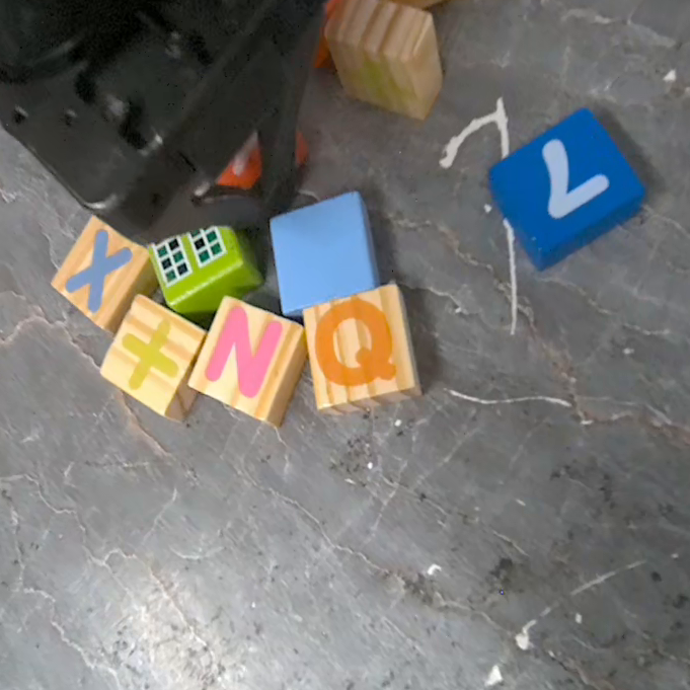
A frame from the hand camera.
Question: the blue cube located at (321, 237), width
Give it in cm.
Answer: 3

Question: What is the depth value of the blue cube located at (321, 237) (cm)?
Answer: 21

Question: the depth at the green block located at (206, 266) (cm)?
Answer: 21

